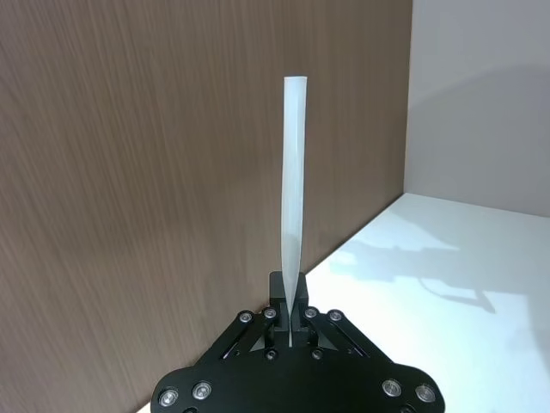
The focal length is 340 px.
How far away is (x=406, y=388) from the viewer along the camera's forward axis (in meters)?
0.104

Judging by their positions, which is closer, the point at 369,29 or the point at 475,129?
the point at 369,29

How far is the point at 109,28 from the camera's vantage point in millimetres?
245

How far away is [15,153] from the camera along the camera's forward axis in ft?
0.720

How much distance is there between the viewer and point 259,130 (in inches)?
15.27

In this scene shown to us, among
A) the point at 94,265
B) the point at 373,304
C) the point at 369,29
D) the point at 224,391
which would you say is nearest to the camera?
the point at 224,391

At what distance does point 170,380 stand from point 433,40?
0.690 metres

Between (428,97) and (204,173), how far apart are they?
1.672 ft

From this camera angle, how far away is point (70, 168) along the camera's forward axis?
0.247 meters

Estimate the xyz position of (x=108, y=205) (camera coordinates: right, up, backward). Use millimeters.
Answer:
(-136, 2, -276)

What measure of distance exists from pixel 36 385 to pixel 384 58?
620 millimetres

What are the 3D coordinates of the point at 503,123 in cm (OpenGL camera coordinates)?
(40.0, 14.8, -58.5)

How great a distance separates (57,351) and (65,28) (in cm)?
24.4

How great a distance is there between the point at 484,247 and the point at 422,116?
0.280 m

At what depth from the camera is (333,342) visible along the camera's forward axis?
0.135 meters

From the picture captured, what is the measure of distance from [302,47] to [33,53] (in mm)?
291

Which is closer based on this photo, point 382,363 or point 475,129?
point 382,363

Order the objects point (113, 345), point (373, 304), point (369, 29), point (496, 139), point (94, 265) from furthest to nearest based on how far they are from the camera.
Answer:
point (496, 139) → point (369, 29) → point (373, 304) → point (113, 345) → point (94, 265)

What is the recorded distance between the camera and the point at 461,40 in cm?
57.5

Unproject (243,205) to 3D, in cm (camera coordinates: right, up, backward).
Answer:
(-3.6, 0.4, -39.8)

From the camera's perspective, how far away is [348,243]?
0.593 m

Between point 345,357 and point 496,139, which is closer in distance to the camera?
point 345,357

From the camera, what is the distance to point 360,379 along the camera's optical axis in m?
0.108
